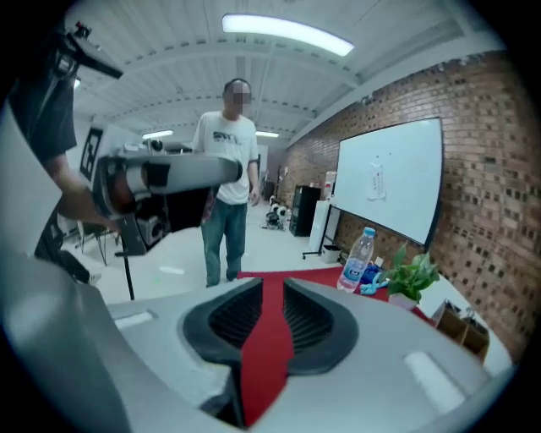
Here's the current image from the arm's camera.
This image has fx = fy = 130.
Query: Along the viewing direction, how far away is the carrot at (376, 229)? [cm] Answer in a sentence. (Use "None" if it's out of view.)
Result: None
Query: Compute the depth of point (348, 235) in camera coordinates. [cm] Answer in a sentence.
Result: It's roughly 172 centimeters from the lens.
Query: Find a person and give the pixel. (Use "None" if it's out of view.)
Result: (226, 188)
